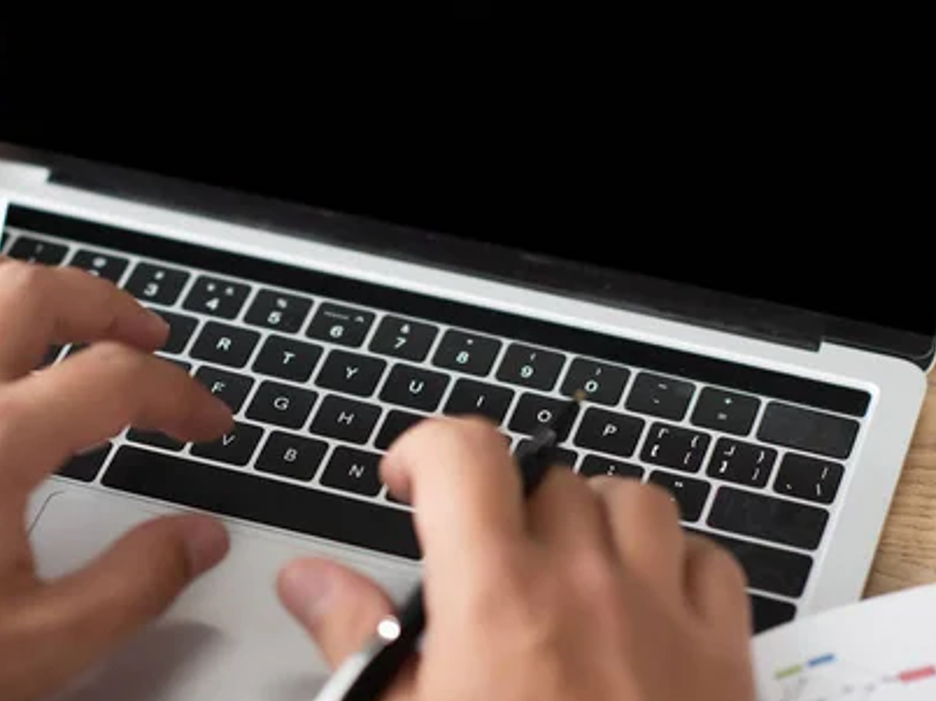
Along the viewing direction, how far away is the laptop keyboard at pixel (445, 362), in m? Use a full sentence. The laptop keyboard at pixel (445, 362) sits 0.716 m from the camera.
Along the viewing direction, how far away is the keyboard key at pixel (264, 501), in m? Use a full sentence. The keyboard key at pixel (264, 501) sits 0.682 m from the camera.
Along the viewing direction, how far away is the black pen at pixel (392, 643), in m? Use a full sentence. The black pen at pixel (392, 643) sits 0.583 m from the camera.
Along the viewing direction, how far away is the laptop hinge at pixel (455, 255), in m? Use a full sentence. The laptop hinge at pixel (455, 255) sits 0.738 m from the camera.
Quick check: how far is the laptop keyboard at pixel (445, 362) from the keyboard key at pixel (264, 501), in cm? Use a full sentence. Between the laptop keyboard at pixel (445, 362) and the keyboard key at pixel (264, 501), the distance is 7.6 cm.
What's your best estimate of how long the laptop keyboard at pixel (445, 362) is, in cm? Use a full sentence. The estimated length of the laptop keyboard at pixel (445, 362) is 25.9 cm.
